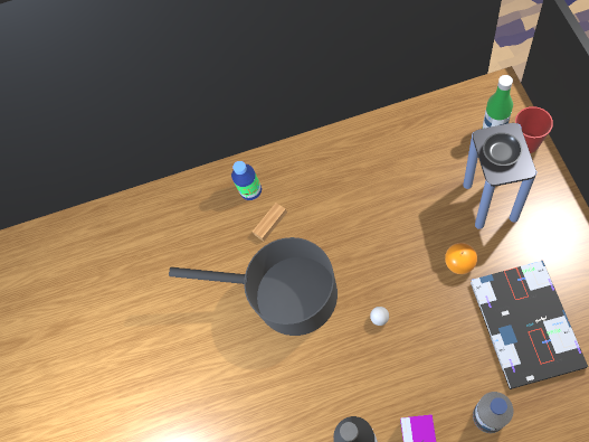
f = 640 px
Is distance camera to the book at (528, 325) smaller than 0.6 m? Return a boolean.
Answer: false
Tell me how far into the scene the bottle at (246, 180) sits, measured from the camera. Use metres. Number only.
Answer: 1.55
Looking at this photo, what's the depth of the pot at (283, 284), in metres? Number only.
Answer: 1.52
For this image, is the spot at pixel (529, 84) less than 0.7 m away from the camera? Return a boolean.
Answer: false
Estimate the camera's range to the spot at pixel (191, 314). Use metres. Number only.
Answer: 1.54
What's the depth of the spot at pixel (292, 266) in this frame, in metres? Number only.
Answer: 1.54
How far away does the spot at pixel (427, 435) sit from the point where this was shot, in metres? Number only.
Answer: 1.28
How far away from the viewer does the spot at pixel (288, 282) sit, in metres? Number only.
Answer: 1.52
